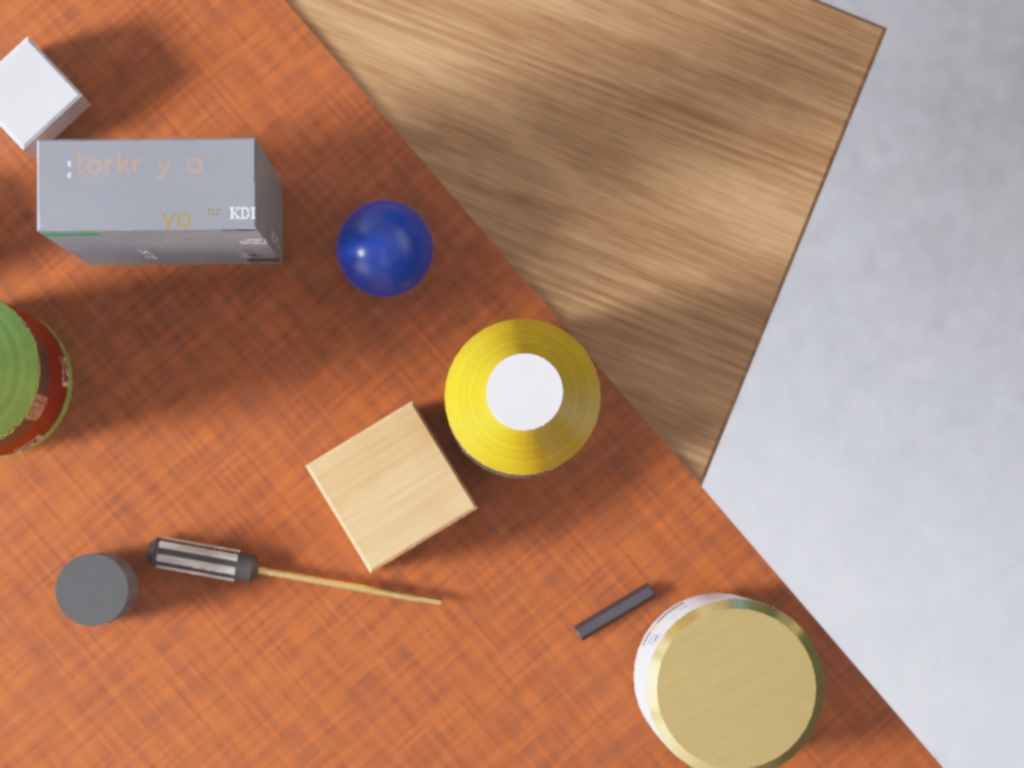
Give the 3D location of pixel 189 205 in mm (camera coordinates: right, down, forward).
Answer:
(-127, -70, 1296)

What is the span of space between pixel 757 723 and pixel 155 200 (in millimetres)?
328

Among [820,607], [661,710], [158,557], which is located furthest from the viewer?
[820,607]

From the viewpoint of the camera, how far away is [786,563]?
7.726ft

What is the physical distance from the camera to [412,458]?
141.4cm

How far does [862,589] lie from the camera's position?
7.725ft

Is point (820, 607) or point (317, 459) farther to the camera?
point (820, 607)

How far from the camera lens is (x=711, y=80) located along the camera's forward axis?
1.479 m

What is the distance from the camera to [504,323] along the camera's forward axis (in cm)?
135.1

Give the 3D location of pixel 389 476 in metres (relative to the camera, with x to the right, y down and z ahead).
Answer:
(-0.053, 0.040, 1.414)

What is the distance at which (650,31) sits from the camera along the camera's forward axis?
4.855 feet

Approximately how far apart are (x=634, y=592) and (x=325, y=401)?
162 millimetres

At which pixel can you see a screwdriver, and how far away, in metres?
[246,567], 1.452 metres

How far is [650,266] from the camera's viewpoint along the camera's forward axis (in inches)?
58.08

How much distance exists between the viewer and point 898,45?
2.371m

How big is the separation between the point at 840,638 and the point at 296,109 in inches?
38.90

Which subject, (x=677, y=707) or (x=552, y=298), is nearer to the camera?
(x=677, y=707)

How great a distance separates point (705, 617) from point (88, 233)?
0.977ft
